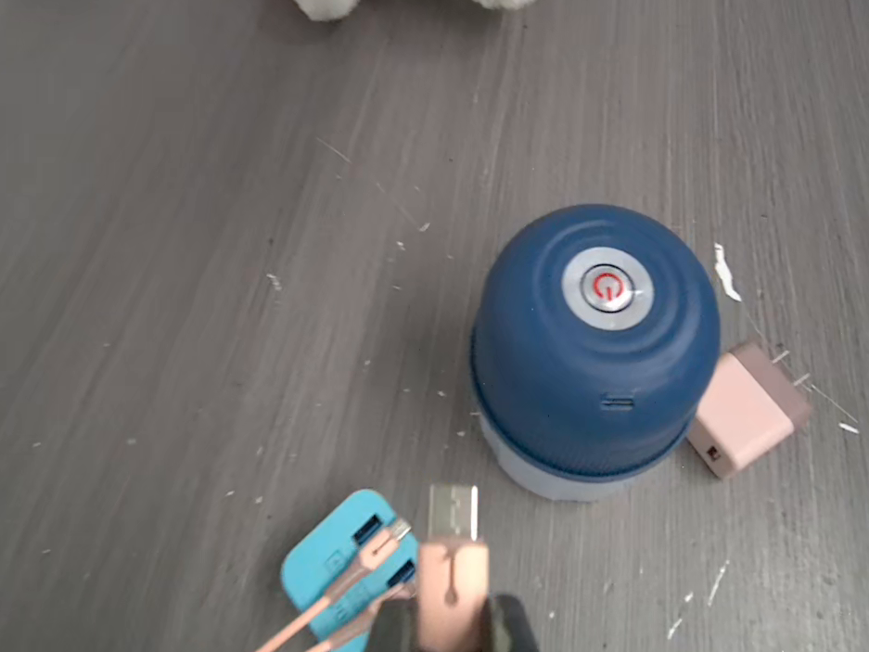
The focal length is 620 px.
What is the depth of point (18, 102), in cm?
42.5
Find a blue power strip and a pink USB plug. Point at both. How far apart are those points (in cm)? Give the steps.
Blue power strip: pixel (363, 515), depth ≈ 25.2 cm
Pink USB plug: pixel (752, 410), depth ≈ 27.4 cm
Difference in the image plane ≈ 17.2 cm
Depth difference = 27.4 - 25.2 = 2.2 cm
Straight-line distance = sqrt(difference in the image plane^2 + depth difference^2) = sqrt(17.2^2 + 2.2^2) = 17.3 cm
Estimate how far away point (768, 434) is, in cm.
26.9
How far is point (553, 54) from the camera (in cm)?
42.7
